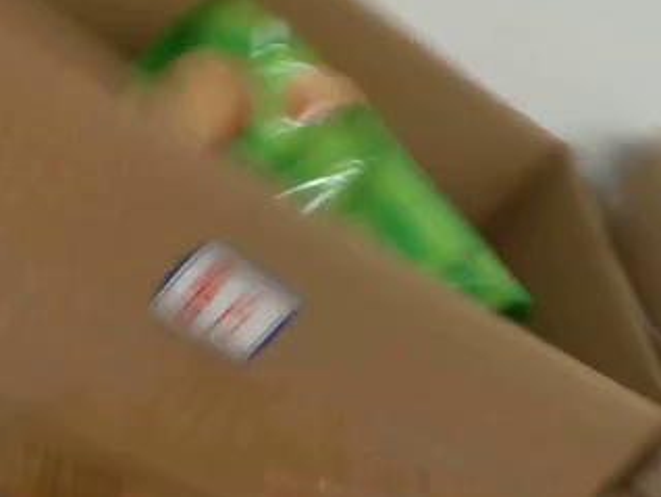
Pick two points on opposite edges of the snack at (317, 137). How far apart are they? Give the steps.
Physical size ≈ 15.4 cm
Endpoints: (163, 37), (488, 248)
Apparent size = √((488 − 163)² + (248 − 37)²) = 387 px
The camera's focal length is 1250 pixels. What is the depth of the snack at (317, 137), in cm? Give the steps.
Distance = focal length × physical size ÷ apparent size = 1250 × 15.4 ÷ 387 = 49.7 cm
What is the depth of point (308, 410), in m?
0.41
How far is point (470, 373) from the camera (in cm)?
41.1
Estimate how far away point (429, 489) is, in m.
0.44
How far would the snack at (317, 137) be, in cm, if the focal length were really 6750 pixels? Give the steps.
Distance = focal length × physical size ÷ apparent size = 6750 × 15.4 ÷ 387 = 268.6 cm
